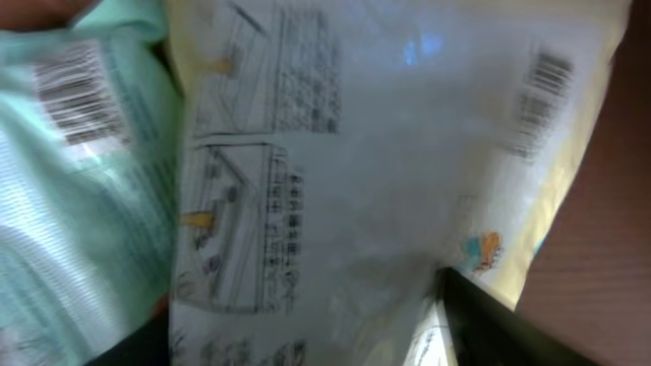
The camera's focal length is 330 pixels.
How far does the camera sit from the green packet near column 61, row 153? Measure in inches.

about 3.2 inches

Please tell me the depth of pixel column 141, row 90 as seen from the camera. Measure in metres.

about 0.087 metres

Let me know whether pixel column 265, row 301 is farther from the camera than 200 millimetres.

no

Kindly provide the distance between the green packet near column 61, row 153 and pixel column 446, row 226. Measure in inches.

about 4.0 inches

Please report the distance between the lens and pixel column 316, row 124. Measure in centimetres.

about 8.1 centimetres

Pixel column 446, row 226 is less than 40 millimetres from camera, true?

no

